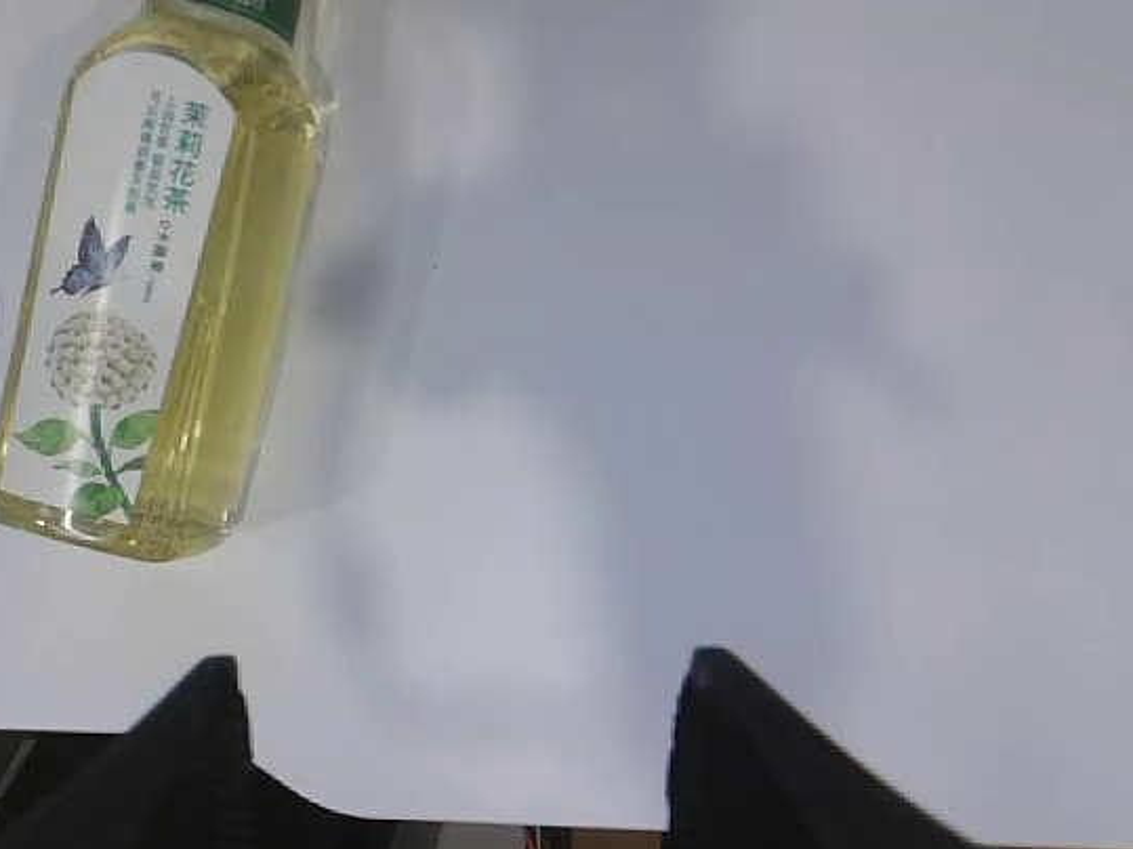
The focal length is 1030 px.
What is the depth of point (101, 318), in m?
0.263
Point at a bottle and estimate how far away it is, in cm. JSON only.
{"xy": [167, 272], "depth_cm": 26.3}
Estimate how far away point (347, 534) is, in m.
0.323
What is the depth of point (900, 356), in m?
0.303
